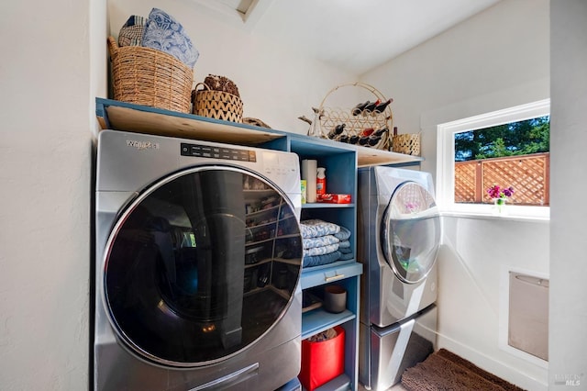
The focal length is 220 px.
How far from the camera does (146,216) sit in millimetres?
644

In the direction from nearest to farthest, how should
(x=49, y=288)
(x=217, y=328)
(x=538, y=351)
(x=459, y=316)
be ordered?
1. (x=49, y=288)
2. (x=217, y=328)
3. (x=538, y=351)
4. (x=459, y=316)

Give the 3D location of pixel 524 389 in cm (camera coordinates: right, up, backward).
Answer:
(150, -126, -140)

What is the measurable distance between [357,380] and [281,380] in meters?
0.71

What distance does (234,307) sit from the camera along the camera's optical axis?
2.65ft

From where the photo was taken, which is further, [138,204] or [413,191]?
[413,191]

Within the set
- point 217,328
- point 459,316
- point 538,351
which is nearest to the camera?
point 217,328

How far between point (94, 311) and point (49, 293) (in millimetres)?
134

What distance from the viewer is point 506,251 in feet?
4.93

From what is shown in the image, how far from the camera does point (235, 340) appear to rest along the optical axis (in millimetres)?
820

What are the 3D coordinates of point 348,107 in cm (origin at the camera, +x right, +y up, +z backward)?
(59, 94, -231)

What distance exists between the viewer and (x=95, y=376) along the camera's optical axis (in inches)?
24.4

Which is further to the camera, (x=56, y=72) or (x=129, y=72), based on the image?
(x=129, y=72)

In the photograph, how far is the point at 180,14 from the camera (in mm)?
1403

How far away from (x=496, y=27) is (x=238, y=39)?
6.09 ft

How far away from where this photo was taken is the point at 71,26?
2.05 feet

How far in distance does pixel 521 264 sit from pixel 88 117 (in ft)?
7.84

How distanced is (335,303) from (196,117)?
128 cm

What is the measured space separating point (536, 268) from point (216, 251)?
195 centimetres

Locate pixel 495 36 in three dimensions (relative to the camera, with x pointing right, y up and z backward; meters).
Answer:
(1.43, 1.13, -1.53)

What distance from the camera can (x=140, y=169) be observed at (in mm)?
654

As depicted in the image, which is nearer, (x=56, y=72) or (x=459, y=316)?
(x=56, y=72)

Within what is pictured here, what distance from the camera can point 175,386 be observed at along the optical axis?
0.73 meters
